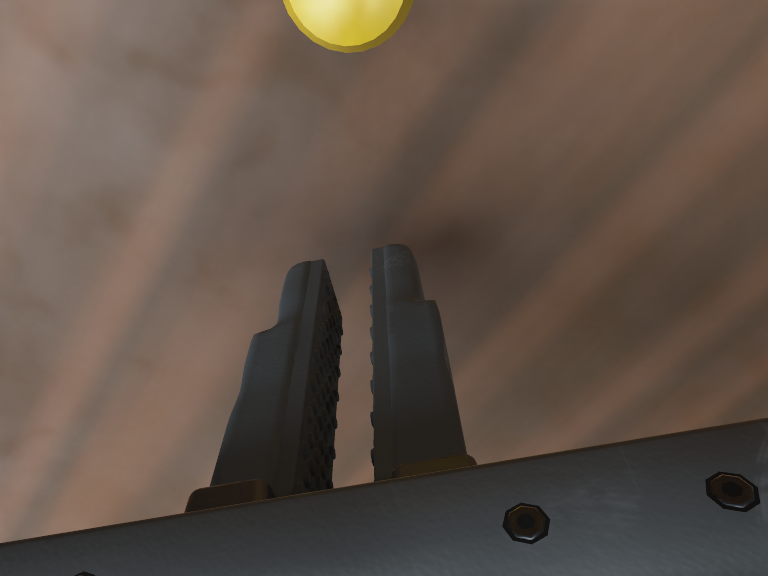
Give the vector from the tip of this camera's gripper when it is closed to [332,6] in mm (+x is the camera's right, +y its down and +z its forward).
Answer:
(0, -37, -77)

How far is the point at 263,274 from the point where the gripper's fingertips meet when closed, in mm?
47

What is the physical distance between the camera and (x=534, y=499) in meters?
0.062

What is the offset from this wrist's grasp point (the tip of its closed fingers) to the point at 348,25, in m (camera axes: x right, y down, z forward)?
(0.003, -0.035, -0.075)

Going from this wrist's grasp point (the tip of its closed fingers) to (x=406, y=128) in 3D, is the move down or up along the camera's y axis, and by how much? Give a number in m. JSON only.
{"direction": "up", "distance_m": 0.045}

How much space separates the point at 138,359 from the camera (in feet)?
0.673

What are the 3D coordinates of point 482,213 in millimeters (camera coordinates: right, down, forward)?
(31, -23, 178)

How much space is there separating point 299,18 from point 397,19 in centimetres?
1.4

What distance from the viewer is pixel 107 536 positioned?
7.0cm

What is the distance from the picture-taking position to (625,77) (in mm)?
158

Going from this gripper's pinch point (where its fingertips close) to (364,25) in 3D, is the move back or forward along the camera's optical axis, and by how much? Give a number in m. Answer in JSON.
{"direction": "back", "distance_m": 0.075}

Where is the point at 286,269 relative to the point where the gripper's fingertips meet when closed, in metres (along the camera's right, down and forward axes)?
(-0.024, -0.005, 0.033)

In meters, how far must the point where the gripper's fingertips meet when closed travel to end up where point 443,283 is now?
0.046

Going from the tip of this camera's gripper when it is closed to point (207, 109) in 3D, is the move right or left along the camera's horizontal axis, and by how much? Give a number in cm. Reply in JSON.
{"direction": "left", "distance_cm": 4.2}

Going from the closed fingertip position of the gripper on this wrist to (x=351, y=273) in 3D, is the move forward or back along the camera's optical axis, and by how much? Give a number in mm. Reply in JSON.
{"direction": "forward", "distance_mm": 34}

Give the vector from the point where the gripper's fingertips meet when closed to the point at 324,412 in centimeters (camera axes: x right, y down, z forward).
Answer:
(-0.4, 2.6, -4.0)

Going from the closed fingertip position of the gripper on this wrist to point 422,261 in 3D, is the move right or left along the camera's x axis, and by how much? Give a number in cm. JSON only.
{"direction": "right", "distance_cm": 2.0}

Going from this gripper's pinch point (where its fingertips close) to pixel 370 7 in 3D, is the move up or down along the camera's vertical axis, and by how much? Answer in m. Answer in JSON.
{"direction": "up", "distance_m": 0.037}
